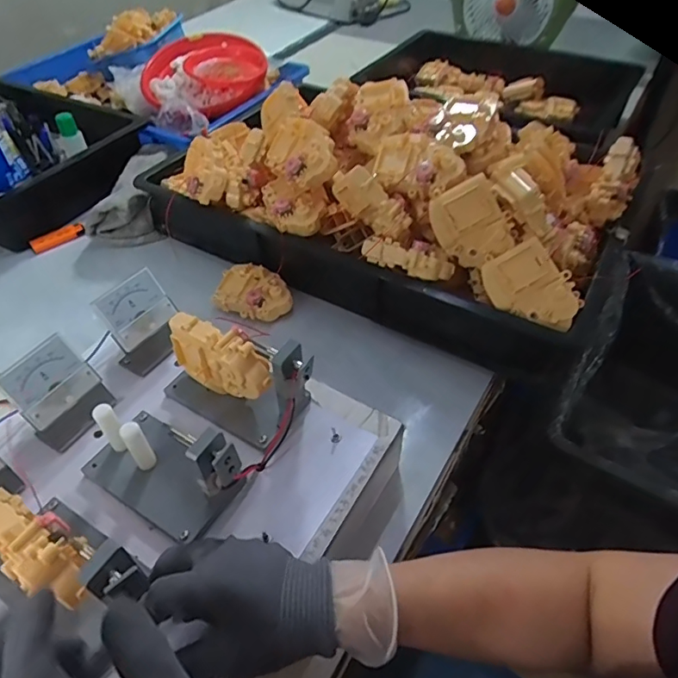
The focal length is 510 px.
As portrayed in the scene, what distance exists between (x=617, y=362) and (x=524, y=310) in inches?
20.80

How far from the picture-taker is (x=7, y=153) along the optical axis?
0.696m

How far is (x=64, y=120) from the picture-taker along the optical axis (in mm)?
766

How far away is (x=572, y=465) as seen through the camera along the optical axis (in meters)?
0.585

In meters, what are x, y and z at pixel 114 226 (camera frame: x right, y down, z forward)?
(-0.328, -0.164, 0.732)

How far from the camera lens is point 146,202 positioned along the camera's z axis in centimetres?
74.2

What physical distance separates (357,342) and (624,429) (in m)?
0.514

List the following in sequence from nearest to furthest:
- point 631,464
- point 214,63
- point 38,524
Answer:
1. point 38,524
2. point 631,464
3. point 214,63

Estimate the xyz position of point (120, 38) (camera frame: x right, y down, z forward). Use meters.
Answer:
(-0.460, -0.631, 1.057)

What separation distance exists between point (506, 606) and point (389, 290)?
340mm

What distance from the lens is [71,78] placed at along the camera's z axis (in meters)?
1.136

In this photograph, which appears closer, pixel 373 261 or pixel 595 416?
pixel 373 261

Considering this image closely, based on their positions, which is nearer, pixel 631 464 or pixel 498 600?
pixel 498 600

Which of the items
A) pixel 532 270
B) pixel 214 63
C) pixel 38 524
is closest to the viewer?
pixel 38 524

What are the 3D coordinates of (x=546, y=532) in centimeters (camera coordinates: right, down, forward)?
(27.9, 26.1, 68.9)

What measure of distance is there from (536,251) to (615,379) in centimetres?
57.0

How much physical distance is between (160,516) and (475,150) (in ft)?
1.618

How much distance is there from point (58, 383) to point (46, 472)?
74 millimetres

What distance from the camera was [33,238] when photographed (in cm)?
74.9

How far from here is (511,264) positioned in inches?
19.54

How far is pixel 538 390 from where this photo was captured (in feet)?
1.901

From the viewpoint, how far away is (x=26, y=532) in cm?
29.8
